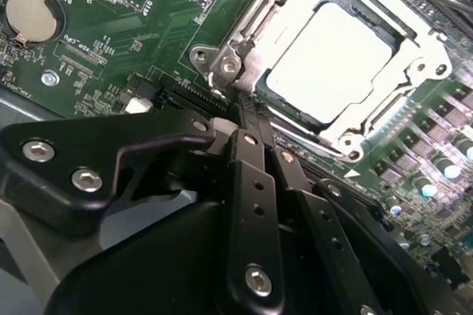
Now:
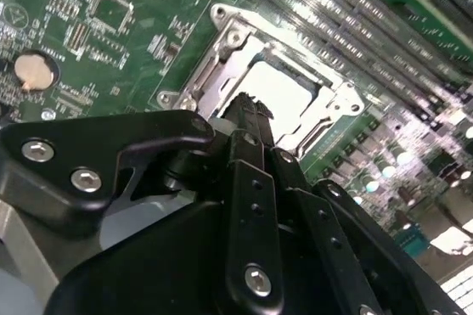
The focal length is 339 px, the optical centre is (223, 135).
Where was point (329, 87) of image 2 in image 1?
[414, 41]
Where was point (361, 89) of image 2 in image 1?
[452, 44]
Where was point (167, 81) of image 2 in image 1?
[204, 32]
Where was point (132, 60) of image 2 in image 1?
[159, 3]
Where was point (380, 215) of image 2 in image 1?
[452, 208]
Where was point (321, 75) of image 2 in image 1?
[404, 23]
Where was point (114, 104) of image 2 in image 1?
[134, 63]
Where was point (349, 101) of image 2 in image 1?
[435, 60]
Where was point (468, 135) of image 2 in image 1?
out of view
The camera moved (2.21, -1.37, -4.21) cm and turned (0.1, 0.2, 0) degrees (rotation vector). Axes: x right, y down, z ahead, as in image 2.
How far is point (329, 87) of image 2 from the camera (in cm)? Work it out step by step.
Match in image 1: (414, 41)
Lens distortion: small
Corrected for the turn = (414, 41) rotated by (-0.1, -0.2, 0) degrees = (412, 42)
Disparity in x = 412 - 329 = 83 px
Pixels from centre = 412 - 223 = 189 px
Depth = (focal length · move right - pixels from centre · move ahead) / disparity = (339 · 2.21 - 189 · (-4.21)) / 83 = (749.19 - (-795.69)) / 83 = 1544.88 / 83 = 18.6 cm
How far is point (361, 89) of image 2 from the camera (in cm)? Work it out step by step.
Match in image 1: (452, 44)
Lens distortion: small
Corrected for the turn = (452, 44) rotated by (-0.1, -0.2, 0) degrees = (450, 45)
Disparity in x = 450 - 361 = 89 px
Pixels from centre = 450 - 223 = 227 px
Depth = (focal length · move right - pixels from centre · move ahead) / disparity = (339 · 2.21 - 227 · (-4.21)) / 89 = (749.19 - (-955.67)) / 89 = 1704.86 / 89 = 19.2 cm
